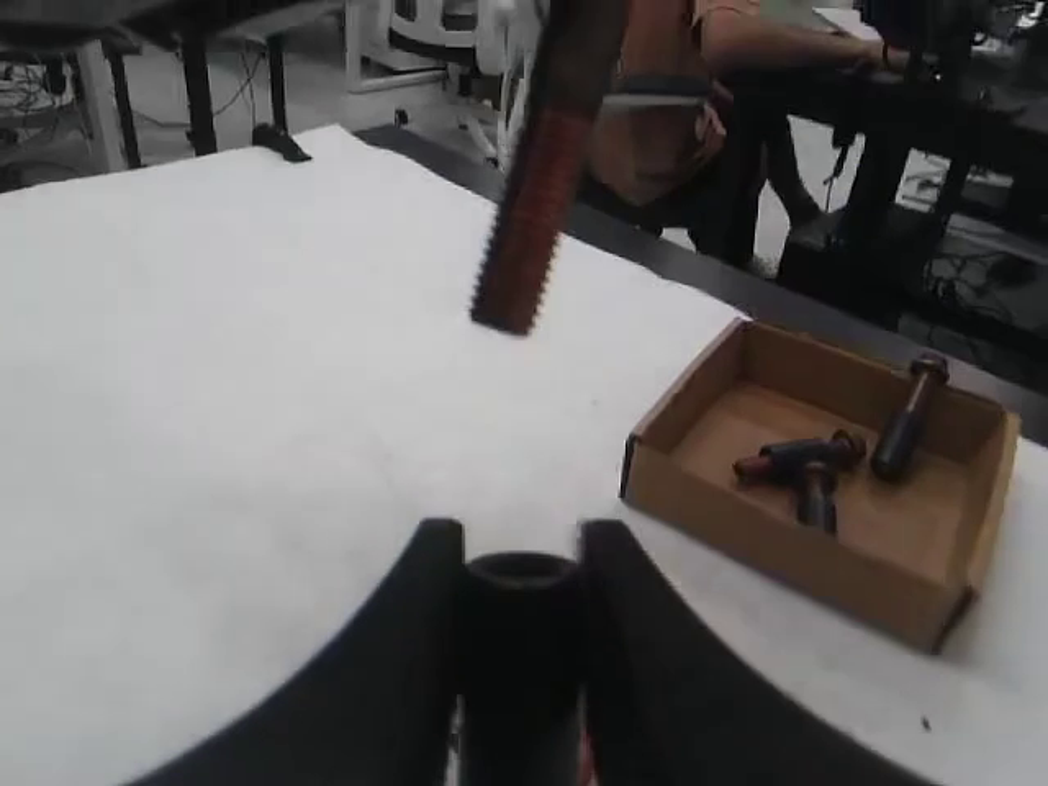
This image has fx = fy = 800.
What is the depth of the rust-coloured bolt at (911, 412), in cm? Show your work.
Real span ≈ 7.8 cm
Edges: (882, 478), (937, 355)
Apparent span = √((937 - 882)² + (478 - 355)²) = 135 px
Depth = focal length · real span / apparent span = 800 · 7.8 / 135 = 46.2 cm
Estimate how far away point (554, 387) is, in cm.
48.9
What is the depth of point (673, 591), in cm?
9.5
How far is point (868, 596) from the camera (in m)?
0.345
